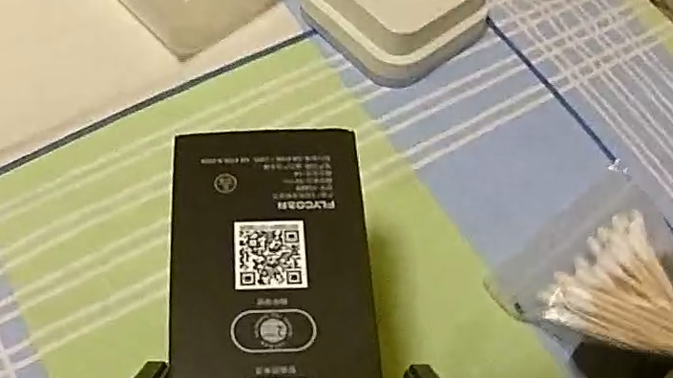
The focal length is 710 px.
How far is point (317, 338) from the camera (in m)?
0.142
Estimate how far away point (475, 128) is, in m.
0.270
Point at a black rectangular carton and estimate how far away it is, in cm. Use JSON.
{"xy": [279, 346], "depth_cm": 14.1}
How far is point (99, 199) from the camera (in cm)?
25.0
